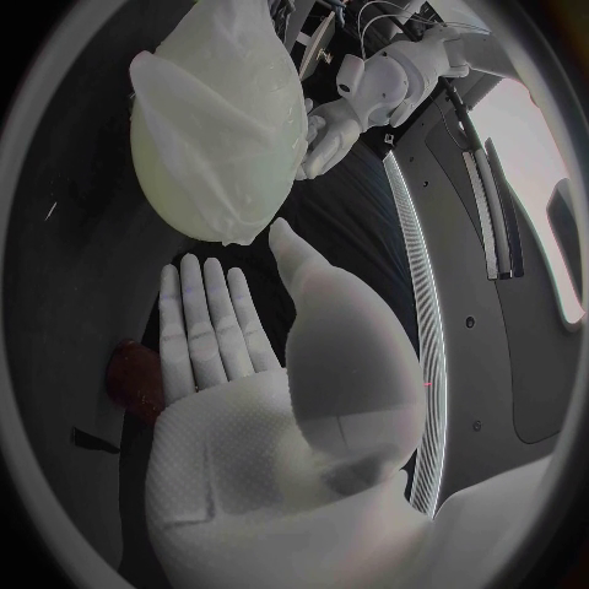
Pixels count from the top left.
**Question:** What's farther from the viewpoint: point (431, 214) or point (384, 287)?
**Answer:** Point (431, 214)

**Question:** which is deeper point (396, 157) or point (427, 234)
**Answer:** Point (396, 157)

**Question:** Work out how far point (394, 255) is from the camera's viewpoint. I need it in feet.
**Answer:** 4.3 feet

